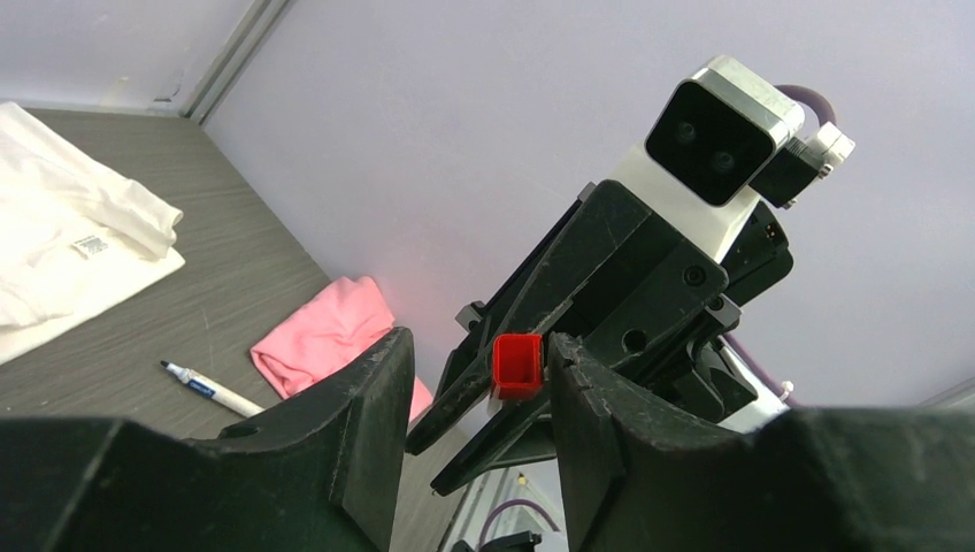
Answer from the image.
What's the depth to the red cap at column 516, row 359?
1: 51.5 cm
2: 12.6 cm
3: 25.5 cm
2
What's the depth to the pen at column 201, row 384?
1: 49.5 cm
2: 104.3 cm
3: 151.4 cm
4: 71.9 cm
1
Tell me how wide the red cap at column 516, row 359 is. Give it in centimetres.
1.2 cm
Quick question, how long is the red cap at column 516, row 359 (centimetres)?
1.7 cm
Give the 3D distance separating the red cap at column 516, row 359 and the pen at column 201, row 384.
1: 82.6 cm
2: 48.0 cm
2
